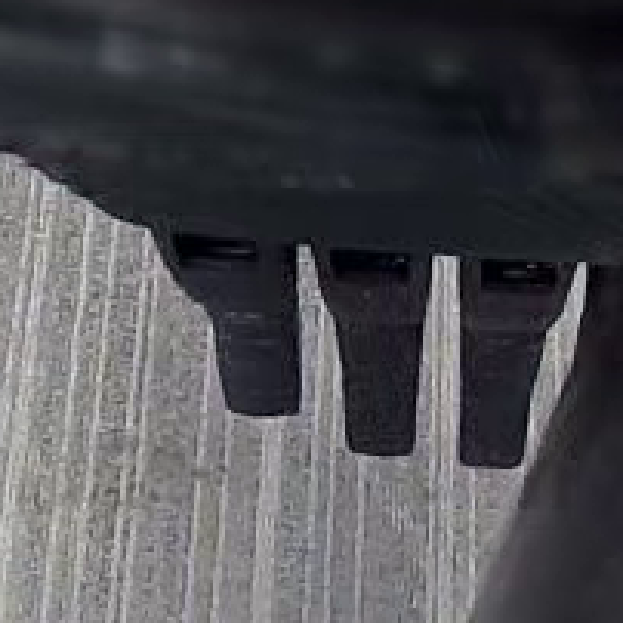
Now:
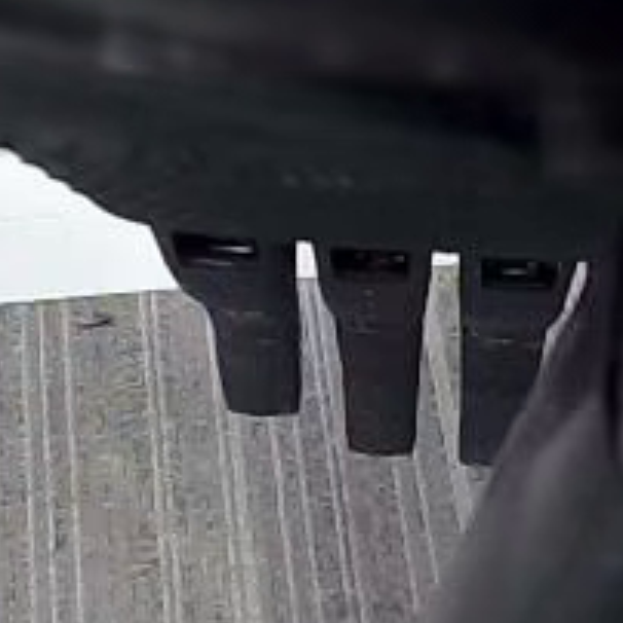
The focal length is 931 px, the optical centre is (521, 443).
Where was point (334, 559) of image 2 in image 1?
[122, 392]
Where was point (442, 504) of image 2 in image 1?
hidden
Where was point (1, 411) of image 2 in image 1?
out of view
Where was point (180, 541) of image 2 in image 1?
out of view
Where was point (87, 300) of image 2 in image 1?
out of view
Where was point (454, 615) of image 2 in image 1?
on the gripper
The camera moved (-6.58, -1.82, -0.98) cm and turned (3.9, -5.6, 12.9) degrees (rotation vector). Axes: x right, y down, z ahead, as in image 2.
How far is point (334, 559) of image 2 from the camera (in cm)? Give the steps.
Same point in image 1: (122, 392)
Lens distortion: small
With the camera's turn undone = (122, 392) rotated by (-3.9, 5.6, -12.9) degrees = (230, 533)
Parallax in x = 230 − 334 = -104 px
Pixels from centre = 230 − 521 = -291 px
Depth = (focal length × move right − pixels from centre × move ahead) / parallax = (931 × (-6.58) − (-291) × (-0.98)) / (-104) = (-6125.98 − 285.18) / (-104) = -6411.16 / (-104) = 61.6 cm
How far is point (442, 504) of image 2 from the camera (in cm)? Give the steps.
Same point in image 1: hidden, so can't triangulate
Estimated depth ≈ 64.4 cm
